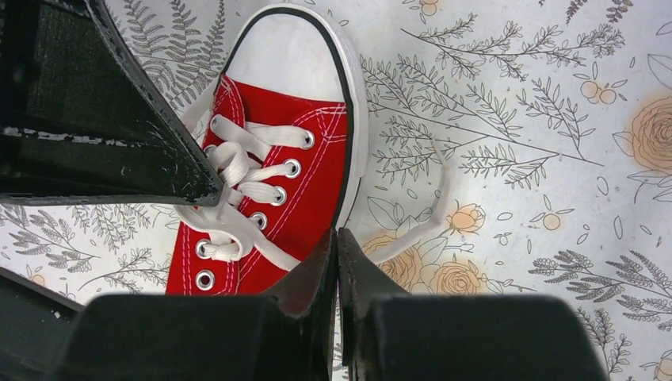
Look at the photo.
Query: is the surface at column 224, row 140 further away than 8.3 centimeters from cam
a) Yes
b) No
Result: a)
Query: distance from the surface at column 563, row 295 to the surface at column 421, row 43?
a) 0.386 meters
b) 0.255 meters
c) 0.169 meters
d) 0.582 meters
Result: c)
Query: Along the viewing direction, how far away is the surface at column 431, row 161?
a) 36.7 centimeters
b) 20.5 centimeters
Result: b)
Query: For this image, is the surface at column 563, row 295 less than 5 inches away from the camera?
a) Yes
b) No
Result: b)
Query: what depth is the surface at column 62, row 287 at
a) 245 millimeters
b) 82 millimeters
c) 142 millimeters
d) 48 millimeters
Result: a)
